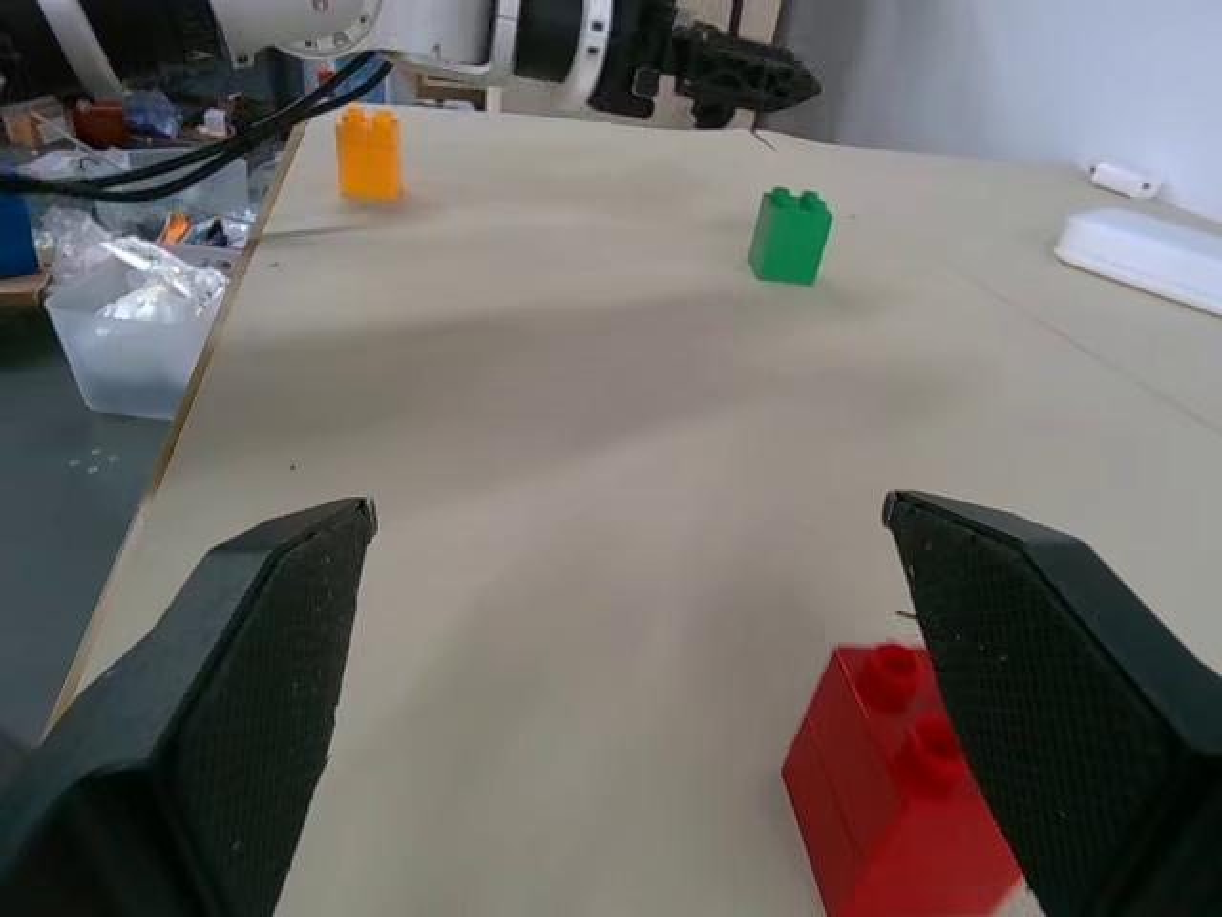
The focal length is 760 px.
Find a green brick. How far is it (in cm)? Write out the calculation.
Position in the image: (791, 224)
Endpoints: (781, 282), (800, 196)
Size in pixels = √((800 − 781)² + (282 − 196)²) = 88 px
Physical size ≈ 4.5 cm
Distance from the camera = focal length × physical size / size in pixels = 760 × 4.5 / 88 = 38.9 cm
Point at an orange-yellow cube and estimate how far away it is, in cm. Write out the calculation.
Position in the image: (367, 142)
Endpoints: (368, 115), (368, 197)
Size in pixels = 197 − 115 = 82 px
Physical size ≈ 4.4 cm
Distance from the camera = focal length × physical size / size in pixels = 760 × 4.4 / 82 = 40.8 cm
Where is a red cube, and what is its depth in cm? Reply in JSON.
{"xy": [902, 835], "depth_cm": 12.0}
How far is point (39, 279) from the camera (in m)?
1.198
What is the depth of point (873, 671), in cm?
13.1
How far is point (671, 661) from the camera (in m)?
0.178
